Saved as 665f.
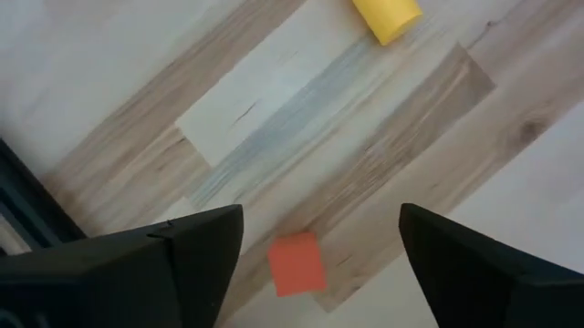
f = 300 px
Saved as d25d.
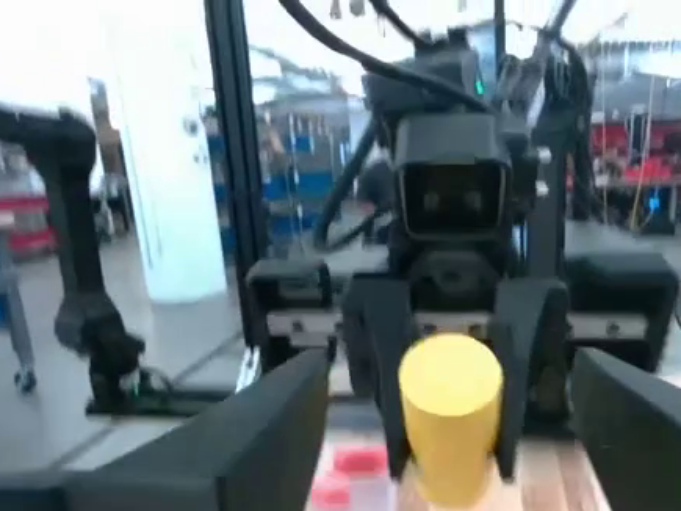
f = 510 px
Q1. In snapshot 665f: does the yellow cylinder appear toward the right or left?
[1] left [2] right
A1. 2

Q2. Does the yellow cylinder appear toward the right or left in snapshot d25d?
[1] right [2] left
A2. 1

